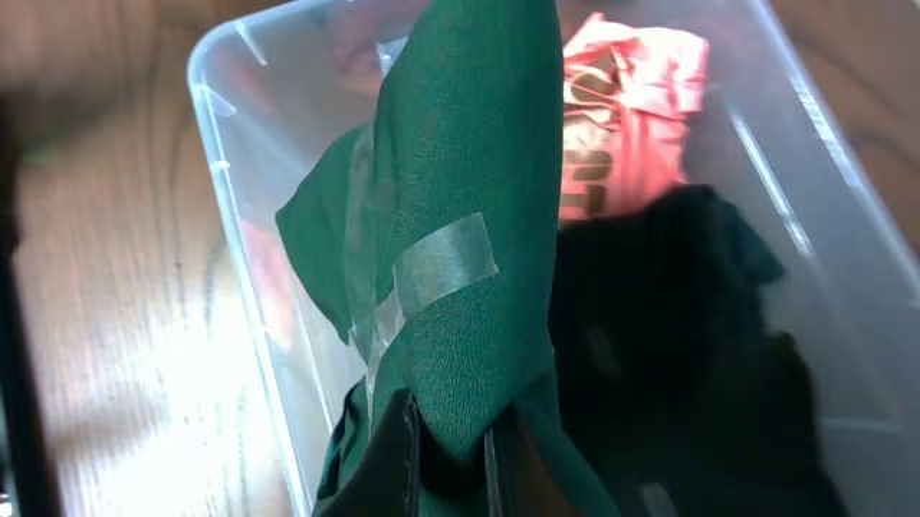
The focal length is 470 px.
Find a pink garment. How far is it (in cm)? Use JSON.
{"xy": [634, 66], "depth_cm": 26.6}
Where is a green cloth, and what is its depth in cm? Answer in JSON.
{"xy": [465, 158], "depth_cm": 9.2}
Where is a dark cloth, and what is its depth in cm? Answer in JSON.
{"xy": [687, 404], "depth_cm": 26.2}
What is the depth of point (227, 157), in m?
0.219
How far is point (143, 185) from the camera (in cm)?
35.7
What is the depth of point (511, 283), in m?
0.089
